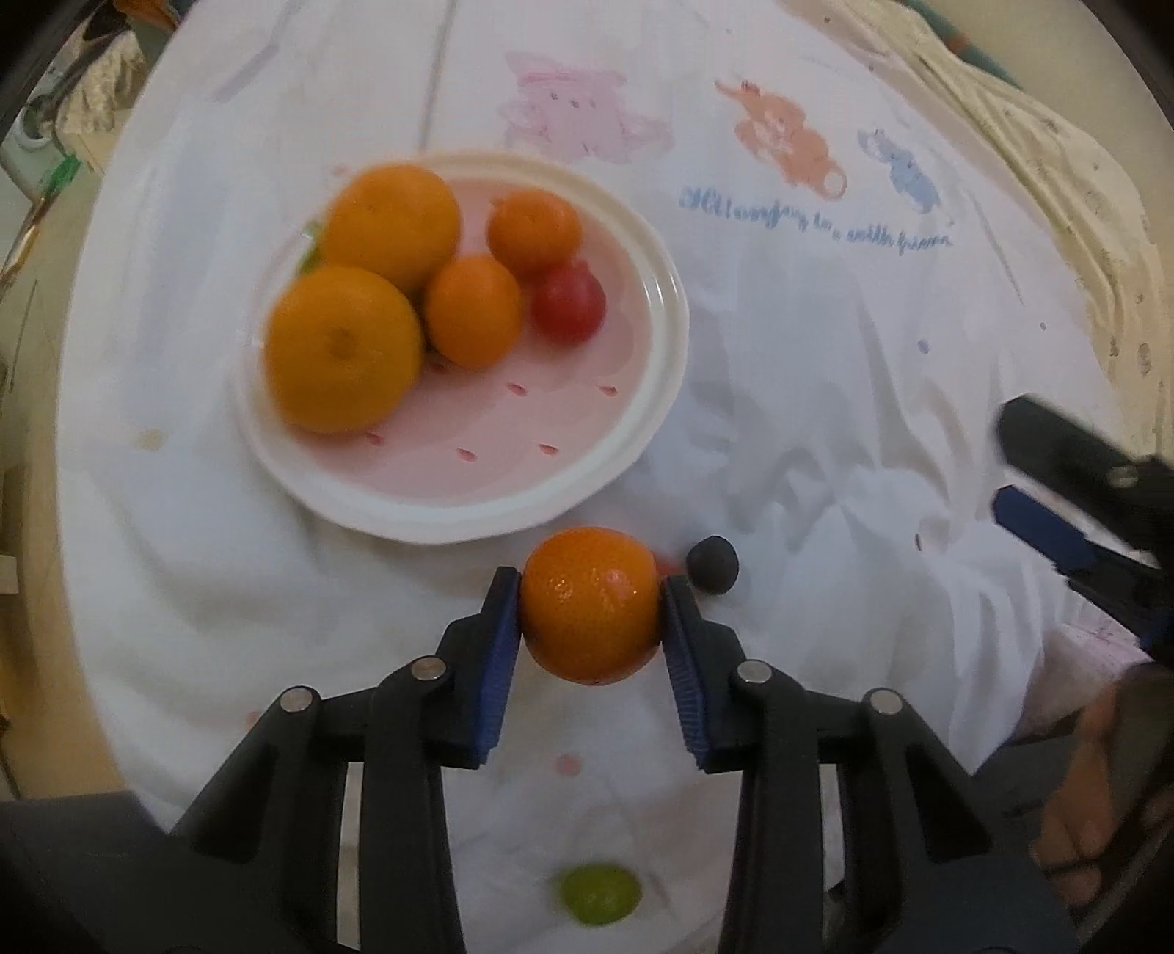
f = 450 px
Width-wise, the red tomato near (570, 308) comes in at 3.3cm.
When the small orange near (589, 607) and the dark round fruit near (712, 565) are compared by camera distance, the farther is the dark round fruit.
